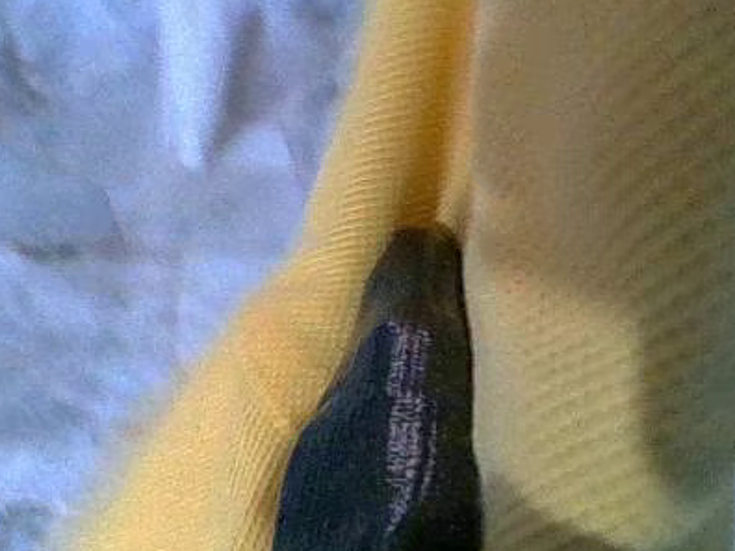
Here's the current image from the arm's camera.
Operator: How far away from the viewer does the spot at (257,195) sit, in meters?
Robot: The depth is 0.943 m.
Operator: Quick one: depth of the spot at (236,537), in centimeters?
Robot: About 8.5 cm from the camera.
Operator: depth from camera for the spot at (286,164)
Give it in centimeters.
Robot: 96.1 cm.
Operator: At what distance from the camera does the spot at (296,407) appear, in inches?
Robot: Looks like 3.6 in.
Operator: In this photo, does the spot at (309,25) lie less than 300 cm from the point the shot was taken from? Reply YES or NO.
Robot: YES
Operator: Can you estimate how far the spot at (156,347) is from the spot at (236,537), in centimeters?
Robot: Just about 81.0 cm.
